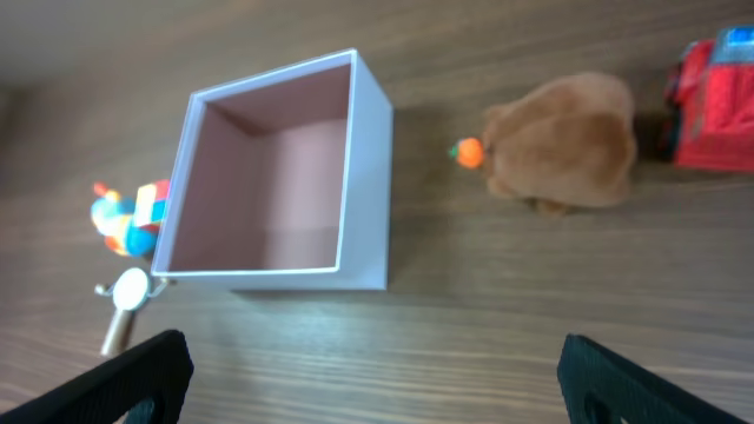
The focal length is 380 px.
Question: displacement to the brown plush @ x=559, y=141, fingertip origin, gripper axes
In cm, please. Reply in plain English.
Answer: Your fingertips get to the brown plush @ x=559, y=141 if you move the hand 11.6 cm right, 1.1 cm up and 16.5 cm forward.

